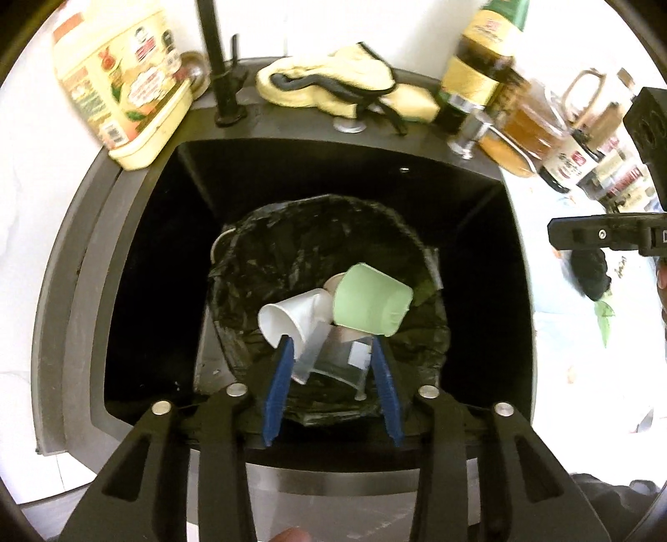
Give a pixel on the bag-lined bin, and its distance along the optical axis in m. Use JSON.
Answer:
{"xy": [267, 267], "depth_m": 0.333}

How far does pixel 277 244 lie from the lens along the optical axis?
12.57 inches

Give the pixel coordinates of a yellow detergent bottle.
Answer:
(121, 83)

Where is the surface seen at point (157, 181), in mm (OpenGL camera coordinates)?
(-189, 103, -213)

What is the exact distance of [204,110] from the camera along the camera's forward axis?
0.829 ft

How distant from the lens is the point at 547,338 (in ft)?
0.640

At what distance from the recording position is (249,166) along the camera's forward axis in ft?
0.911

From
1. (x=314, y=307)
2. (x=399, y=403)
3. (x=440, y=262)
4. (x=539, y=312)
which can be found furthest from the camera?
(x=440, y=262)

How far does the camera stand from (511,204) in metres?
0.242

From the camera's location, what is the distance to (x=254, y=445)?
62 mm

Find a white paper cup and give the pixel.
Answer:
(288, 319)

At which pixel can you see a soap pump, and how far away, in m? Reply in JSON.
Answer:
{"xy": [469, 134], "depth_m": 0.231}

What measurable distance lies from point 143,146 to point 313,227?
232 millimetres

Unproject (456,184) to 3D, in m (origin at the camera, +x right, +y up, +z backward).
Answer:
(0.149, 0.115, -0.276)

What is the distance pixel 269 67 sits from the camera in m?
0.219

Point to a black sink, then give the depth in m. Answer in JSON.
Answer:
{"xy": [137, 259], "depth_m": 0.202}

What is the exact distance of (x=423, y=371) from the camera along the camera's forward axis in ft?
0.717

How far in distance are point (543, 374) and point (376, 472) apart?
18.8 cm

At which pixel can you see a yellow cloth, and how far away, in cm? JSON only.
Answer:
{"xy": [333, 83], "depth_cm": 22.8}

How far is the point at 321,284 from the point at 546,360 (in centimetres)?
30.8

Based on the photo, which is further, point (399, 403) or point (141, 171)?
point (141, 171)

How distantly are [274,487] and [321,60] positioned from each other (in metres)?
0.419

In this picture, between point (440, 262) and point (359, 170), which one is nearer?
point (359, 170)
